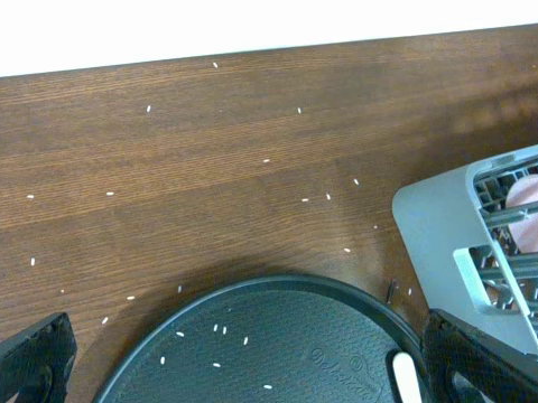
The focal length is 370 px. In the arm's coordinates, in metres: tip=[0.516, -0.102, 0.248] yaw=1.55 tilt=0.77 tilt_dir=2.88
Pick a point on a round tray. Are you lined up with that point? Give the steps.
Round tray: at (286, 337)
Spot straight below the gripper: (187, 316)
Offset right in the picture ≈ 0.095 m
Offset up in the picture ≈ -0.020 m
Picture right, in the arm's axes = (cos(yaw), sin(yaw)) = (cos(1.55), sin(1.55)) = (0.021, 1.000)
Picture up, in the arm's axes = (-sin(yaw), cos(yaw)) = (-1.000, 0.021)
Move = offset right * picture right + offset up * picture up = 0.095 * (0.021, 1.000) + (-0.020) * (-1.000, 0.021) = (0.022, 0.095) m
Target = tip + move = (0.516, -0.102) + (0.022, 0.095) = (0.538, -0.007) m
Distance to move = sqrt(0.022^2 + 0.095^2) = 0.098 m
Lined up (within 0.02 m)? 0.098 >= 0.02, so no
